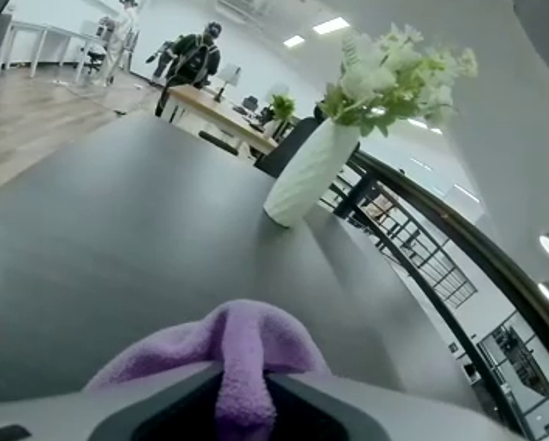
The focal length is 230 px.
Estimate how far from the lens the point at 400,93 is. Roughly 25.6 centimeters
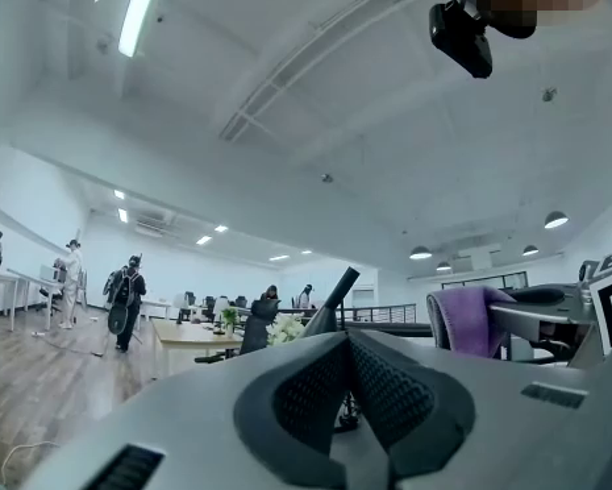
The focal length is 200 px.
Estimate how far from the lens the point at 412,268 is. Roughly 643.1 centimeters
